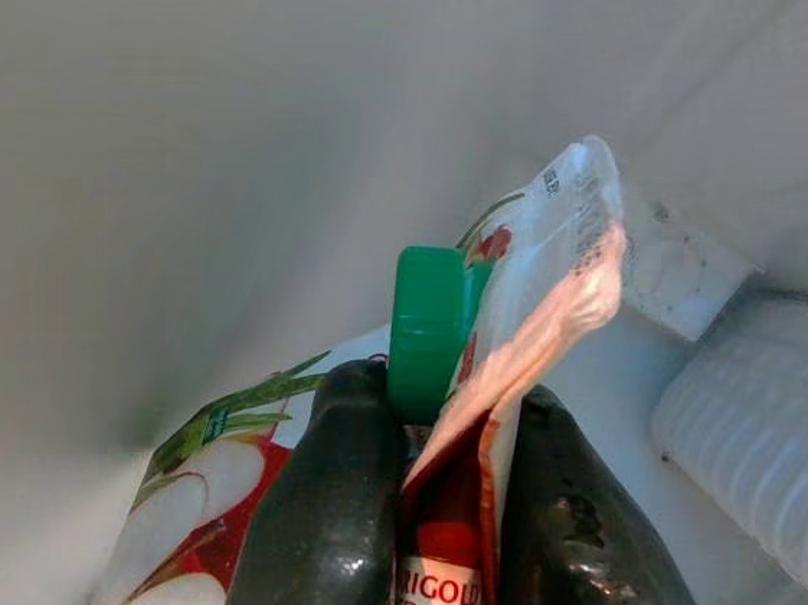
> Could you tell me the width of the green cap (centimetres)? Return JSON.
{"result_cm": 1.0}
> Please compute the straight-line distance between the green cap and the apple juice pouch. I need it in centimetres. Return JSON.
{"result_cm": 1.9}
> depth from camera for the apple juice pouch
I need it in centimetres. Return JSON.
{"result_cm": 6.3}
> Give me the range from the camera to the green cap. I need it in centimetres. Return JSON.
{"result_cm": 7.8}
